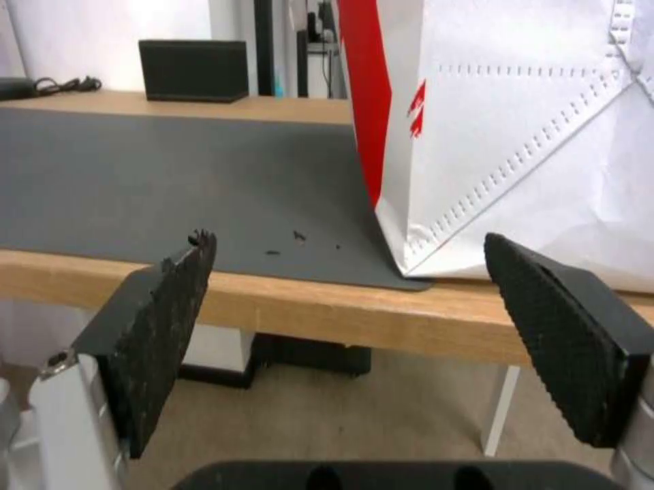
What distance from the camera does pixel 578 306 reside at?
0.085 m

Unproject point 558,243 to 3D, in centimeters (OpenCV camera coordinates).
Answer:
(14.9, -0.1, 21.3)

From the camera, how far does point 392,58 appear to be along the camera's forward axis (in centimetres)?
20.9

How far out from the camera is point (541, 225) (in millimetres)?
211

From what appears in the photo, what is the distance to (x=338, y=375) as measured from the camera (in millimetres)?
1280

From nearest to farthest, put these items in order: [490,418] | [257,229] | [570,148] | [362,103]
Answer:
[570,148]
[362,103]
[257,229]
[490,418]

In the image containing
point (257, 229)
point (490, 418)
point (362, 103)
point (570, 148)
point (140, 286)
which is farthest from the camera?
point (490, 418)

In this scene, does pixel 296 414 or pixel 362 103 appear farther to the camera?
pixel 296 414

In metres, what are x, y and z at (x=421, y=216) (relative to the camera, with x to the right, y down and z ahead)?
(0.063, -0.014, 0.223)

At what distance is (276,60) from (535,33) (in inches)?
38.33

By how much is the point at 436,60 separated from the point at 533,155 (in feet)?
0.238

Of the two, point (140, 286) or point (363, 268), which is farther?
point (363, 268)

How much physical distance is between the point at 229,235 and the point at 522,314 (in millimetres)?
238

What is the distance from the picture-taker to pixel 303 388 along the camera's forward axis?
4.037 feet

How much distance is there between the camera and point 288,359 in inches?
50.75

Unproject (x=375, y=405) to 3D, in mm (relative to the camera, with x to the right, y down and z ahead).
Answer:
(171, 431, 1187)

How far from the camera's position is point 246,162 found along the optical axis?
1.432 feet

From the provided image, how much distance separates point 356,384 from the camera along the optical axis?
125.0 cm

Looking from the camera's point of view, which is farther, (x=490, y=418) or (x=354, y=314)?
(x=490, y=418)

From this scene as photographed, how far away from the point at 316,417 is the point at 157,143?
888mm

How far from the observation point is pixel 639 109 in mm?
181

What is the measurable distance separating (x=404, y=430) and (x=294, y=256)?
3.313ft

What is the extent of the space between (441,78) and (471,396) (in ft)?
4.017
